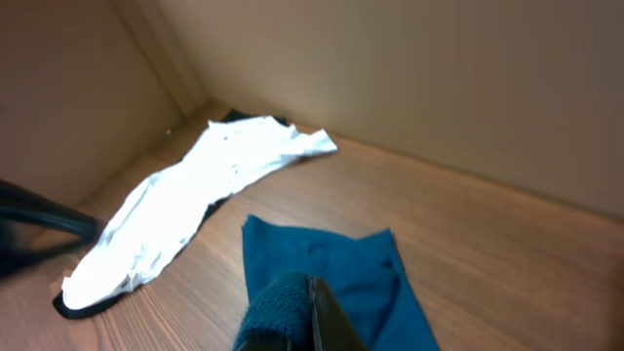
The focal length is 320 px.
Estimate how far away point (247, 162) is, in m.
0.754
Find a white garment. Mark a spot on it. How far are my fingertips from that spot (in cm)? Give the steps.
Where the fingertips would meet: pixel (308, 290), depth ≈ 9.5 cm
White garment: pixel (246, 147), depth ≈ 80.5 cm
Forward = object depth - fingertip depth = 80.5 - 9.5 = 71.0 cm
Right of the fingertips ≈ -15.9 cm
Down from the fingertips ≈ -10.3 cm
Straight-line distance = √(forward² + right² + down²) = √(71.0² + (-15.9)² + (-10.3)²) = 73.5 cm
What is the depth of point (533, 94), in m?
0.388
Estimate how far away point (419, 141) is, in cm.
58.8
